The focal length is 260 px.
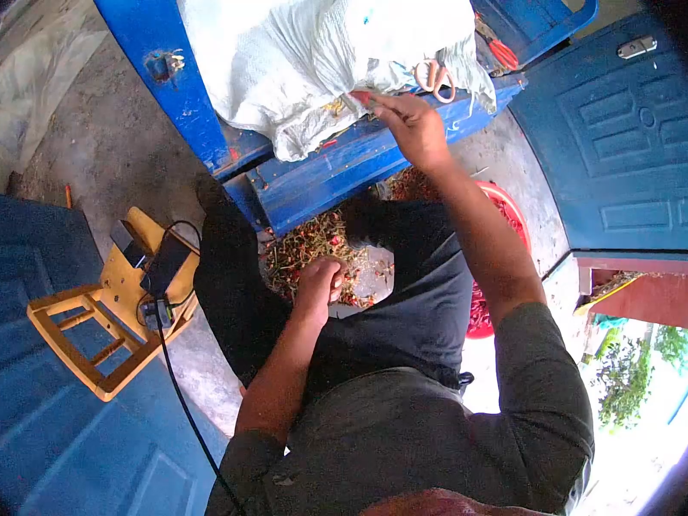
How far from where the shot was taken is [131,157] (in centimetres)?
71.1

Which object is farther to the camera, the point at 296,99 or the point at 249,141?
the point at 249,141

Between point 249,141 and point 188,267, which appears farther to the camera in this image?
point 188,267

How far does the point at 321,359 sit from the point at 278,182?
0.300 metres

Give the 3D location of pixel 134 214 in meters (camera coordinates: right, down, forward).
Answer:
(-0.537, -0.114, 0.517)

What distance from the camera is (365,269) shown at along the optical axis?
3.278ft

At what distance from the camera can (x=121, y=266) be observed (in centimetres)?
50.5

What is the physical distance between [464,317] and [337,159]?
0.402 m

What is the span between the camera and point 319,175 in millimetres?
449

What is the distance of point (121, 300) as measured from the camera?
49.7cm

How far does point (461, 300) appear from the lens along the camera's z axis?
500 mm

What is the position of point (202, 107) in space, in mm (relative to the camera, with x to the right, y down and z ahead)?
(-120, -131, 176)

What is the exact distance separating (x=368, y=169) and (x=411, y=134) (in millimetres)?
242

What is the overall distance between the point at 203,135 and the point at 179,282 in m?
0.462

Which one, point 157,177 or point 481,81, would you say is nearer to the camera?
point 481,81

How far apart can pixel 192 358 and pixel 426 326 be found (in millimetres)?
838

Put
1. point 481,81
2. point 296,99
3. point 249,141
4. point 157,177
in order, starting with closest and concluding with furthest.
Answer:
point 296,99, point 249,141, point 481,81, point 157,177

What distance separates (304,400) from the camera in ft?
1.334

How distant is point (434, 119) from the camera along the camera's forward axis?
0.322m

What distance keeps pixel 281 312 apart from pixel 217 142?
0.347 m

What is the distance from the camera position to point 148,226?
532 mm

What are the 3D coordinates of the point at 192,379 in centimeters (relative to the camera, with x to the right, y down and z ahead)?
(-59.2, 48.8, 83.9)

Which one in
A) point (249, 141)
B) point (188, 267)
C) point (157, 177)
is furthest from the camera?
point (157, 177)
